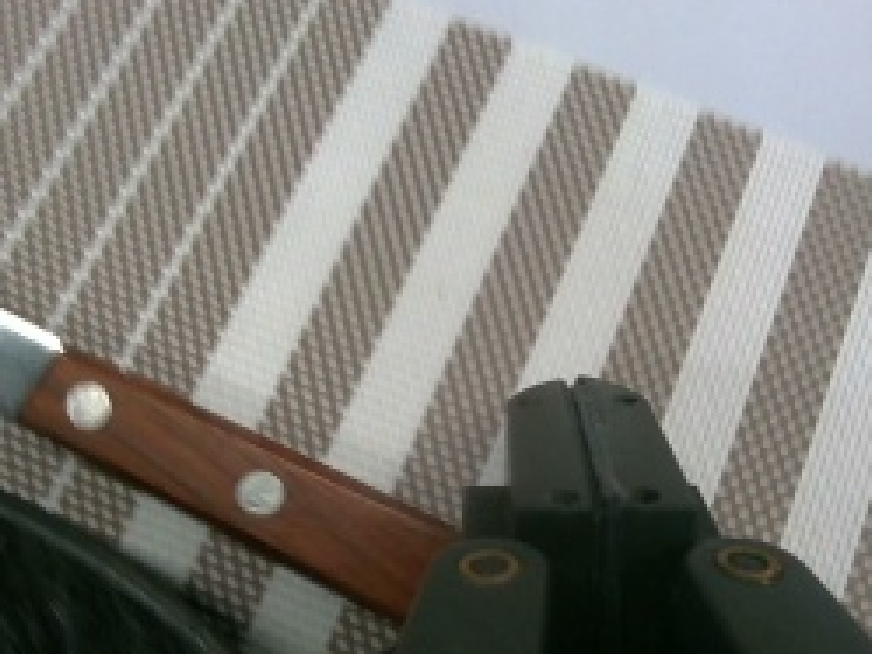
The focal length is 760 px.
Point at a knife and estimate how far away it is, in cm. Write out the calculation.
Location: (292, 508)
Opposite edges: (70, 445), (111, 364)
Span in the image = √((111 - 70)² + (445 - 364)²) = 91 px
True span ≈ 1.2 cm
Depth = focal length × true span / span in the image = 760 × 1.2 / 91 = 10.0 cm
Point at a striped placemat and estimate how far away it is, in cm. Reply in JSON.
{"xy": [316, 197], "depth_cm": 12.3}
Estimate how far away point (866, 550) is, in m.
0.114
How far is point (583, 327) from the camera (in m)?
0.120
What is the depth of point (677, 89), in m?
0.130
